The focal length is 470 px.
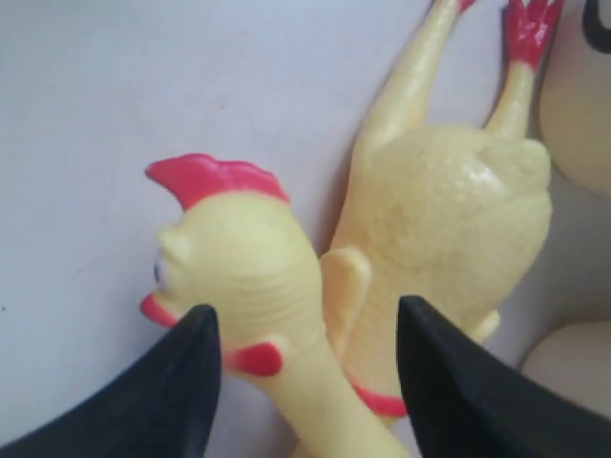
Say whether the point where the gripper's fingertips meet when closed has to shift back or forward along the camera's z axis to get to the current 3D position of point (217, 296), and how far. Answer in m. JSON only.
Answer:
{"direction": "forward", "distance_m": 0.022}

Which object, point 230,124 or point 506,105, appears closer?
point 230,124

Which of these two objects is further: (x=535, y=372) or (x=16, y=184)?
(x=535, y=372)

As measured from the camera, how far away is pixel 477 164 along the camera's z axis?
0.565 feet

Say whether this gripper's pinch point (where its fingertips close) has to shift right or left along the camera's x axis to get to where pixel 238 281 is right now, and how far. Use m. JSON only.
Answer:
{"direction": "left", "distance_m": 0.022}

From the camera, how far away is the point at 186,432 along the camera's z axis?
9.1cm

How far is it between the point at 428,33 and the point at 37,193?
0.189 m

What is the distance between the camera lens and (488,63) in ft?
0.824

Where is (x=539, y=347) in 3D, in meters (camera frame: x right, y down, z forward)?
(0.130, 0.077, 0.263)

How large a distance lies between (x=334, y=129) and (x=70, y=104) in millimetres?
115

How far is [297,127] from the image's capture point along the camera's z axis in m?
0.222

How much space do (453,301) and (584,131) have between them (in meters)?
0.124

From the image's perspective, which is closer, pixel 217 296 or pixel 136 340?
pixel 217 296

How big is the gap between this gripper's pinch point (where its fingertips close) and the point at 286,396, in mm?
46

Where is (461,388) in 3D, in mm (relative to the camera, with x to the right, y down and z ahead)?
(26, 29, 78)

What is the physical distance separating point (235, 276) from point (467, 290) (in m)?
0.089

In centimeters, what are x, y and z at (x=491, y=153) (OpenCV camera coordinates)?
(6.8, -2.1, 17.3)

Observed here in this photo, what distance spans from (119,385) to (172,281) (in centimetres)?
6.2

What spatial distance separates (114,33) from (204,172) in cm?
9.0

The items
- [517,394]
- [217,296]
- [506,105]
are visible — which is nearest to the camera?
[517,394]

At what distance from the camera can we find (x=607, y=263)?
11.15 inches

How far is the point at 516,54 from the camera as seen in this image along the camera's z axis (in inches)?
9.79

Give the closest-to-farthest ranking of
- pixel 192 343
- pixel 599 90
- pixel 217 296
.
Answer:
pixel 192 343 → pixel 217 296 → pixel 599 90

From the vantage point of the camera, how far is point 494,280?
0.580 feet

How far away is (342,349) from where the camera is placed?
0.608 ft

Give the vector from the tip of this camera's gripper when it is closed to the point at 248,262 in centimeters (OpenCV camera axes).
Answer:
(-1.8, -1.7, 2.2)

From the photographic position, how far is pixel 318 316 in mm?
157
